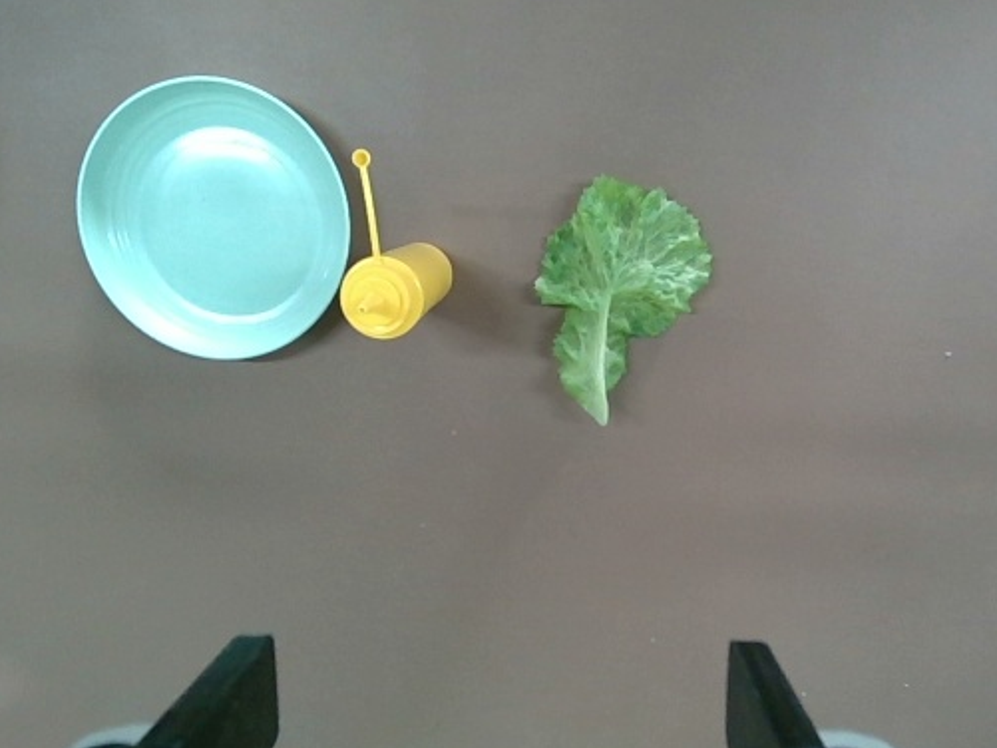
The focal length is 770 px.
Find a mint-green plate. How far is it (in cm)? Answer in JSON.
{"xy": [211, 201], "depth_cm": 56.4}
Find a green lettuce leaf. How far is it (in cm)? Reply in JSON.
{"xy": [627, 261], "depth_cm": 55.2}
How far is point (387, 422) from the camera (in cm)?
60.3
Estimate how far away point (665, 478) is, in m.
0.605
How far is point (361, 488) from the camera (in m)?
0.616
